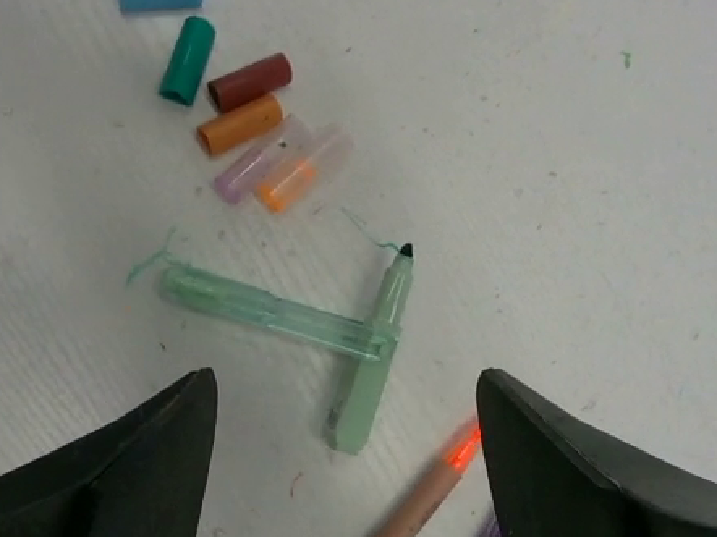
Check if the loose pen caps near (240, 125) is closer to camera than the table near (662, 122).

yes

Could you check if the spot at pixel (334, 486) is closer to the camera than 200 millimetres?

no

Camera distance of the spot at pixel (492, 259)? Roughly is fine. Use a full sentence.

Relative to the camera, the spot at pixel (492, 259) sits at a depth of 265 millimetres.

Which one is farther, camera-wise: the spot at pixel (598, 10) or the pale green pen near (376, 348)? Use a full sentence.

As for the spot at pixel (598, 10) and the pale green pen near (376, 348), the farther away is the spot at pixel (598, 10).

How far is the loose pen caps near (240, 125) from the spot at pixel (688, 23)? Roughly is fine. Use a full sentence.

Measured in 3D, the distance from the loose pen caps near (240, 125) to the spot at pixel (688, 23) is 222 millimetres.

